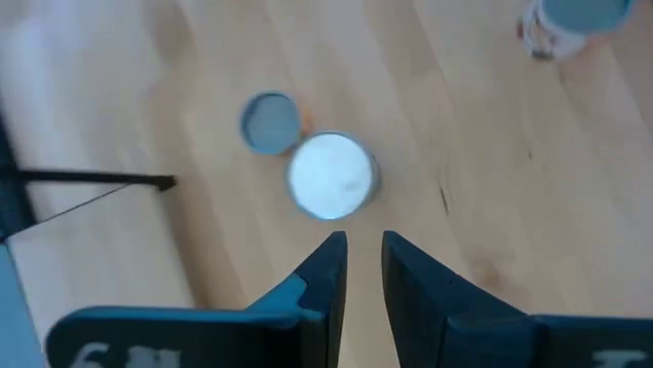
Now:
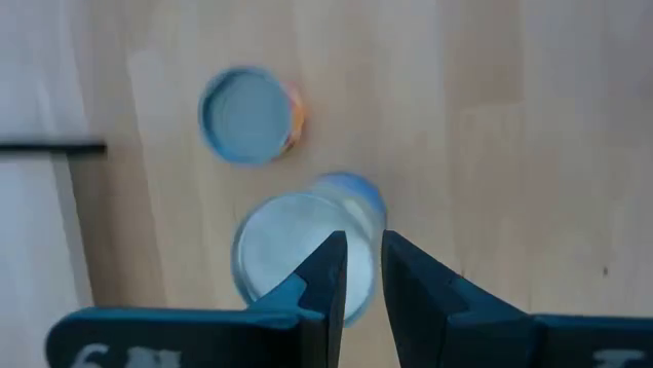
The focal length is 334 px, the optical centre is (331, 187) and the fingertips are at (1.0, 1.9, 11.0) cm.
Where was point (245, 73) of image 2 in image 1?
[266, 95]
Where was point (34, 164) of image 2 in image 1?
[123, 192]
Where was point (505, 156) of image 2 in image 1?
[440, 105]
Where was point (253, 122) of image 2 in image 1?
[276, 125]
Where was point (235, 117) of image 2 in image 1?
[264, 125]
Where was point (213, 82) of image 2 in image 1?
[246, 106]
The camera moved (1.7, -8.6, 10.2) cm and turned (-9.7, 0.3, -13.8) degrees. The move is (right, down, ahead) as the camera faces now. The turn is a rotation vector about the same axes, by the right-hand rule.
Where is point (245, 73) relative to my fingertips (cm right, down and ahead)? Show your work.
Match in image 1: (266, 95)
Lens distortion: small
With the camera's turn undone = (266, 95) rotated by (9.7, -0.3, 13.8) degrees = (292, 17)
Shift in y = 17 − 73 = -56 px
Pixels from centre = 17 − 187 = -170 px
Depth = (focal length × move down − pixels from centre × move ahead) ÷ shift = (334 × (-8.6) − (-170) × 10.2) ÷ (-56) = (-2872.4 − (-1734)) ÷ (-56) = -1138.4 ÷ (-56) = 20.3 cm
Right of the camera = (x − centre x) × depth ÷ focal length = (245 − 331) × 20.3 ÷ 334 = -5.2 cm
Down from the camera = (y − centre y) × depth ÷ focal length = (73 − 187) × 20.3 ÷ 334 = -6.9 cm
From the fingertips = (right, down, depth) − fingertips = (-5.2, -6.9, 20.3) − (1.0, 1.9, 11.0) = (-6.2, -8.8, 9.3) cm
Is that point where the fingertips would close? no
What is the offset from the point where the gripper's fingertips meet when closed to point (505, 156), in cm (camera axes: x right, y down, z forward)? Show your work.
Match in image 1: (440, 105)
Lens distortion: small
With the camera's turn undone = (440, 105) rotated by (9.7, -0.3, 13.8) degrees = (468, 73)
Shift in y = 73 − 156 = -83 px
Pixels from centre = 73 − 187 = -114 px
Depth = (focal length × move down − pixels from centre × move ahead) ÷ shift = (334 × (-8.6) − (-114) × 10.2) ÷ (-83) = (-2872.4 − (-1162.8)) ÷ (-83) = -1709.6 ÷ (-83) = 20.6 cm
Right of the camera ≈ 10.9 cm
Down from the camera ≈ -1.9 cm
From the fingertips = (right, down, depth) − fingertips = (10.9, -1.9, 20.6) − (1.0, 1.9, 11.0) = (9.9, -3.8, 9.6) cm
Is that point where the fingertips would close? no
